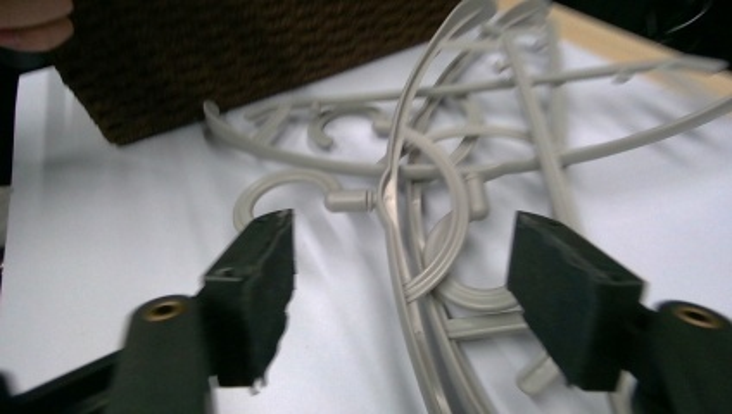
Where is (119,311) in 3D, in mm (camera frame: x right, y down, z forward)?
(-151, 64, 228)

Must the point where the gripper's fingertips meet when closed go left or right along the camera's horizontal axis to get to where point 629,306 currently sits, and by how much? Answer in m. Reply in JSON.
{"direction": "right", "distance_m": 0.040}

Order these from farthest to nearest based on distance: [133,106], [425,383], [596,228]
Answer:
[133,106] → [596,228] → [425,383]

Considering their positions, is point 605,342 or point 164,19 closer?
point 605,342

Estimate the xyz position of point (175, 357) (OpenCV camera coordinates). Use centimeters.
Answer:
(-2.9, 2.3, 5.6)

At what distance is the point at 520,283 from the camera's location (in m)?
0.097

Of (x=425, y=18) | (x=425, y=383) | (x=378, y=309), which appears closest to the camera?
(x=425, y=383)

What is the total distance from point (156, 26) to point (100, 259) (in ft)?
0.563

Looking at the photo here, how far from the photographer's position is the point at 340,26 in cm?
33.5

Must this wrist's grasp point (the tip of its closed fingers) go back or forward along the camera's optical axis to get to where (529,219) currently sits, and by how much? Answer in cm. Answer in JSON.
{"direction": "back", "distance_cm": 1.9}

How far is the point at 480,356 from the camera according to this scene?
0.191m

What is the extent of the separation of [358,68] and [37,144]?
31.6cm

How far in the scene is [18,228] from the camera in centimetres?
28.4

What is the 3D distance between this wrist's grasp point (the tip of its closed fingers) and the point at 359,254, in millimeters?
128

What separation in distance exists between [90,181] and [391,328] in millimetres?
279

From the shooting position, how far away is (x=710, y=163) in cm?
26.0

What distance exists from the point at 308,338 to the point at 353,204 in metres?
0.083

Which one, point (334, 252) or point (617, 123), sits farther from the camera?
point (617, 123)

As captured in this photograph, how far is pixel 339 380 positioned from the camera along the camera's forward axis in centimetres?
19.1

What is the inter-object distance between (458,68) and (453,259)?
22.5 cm

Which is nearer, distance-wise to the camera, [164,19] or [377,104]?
[164,19]

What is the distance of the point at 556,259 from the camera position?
0.081 m

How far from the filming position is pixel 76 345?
0.712 ft

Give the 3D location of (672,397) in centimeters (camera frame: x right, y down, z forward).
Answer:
(4.4, 2.7, 5.3)

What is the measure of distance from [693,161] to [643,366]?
0.902 feet

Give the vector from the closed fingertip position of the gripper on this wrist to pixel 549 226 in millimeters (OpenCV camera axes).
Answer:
(35, -2, -23)

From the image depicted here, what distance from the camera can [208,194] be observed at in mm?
286
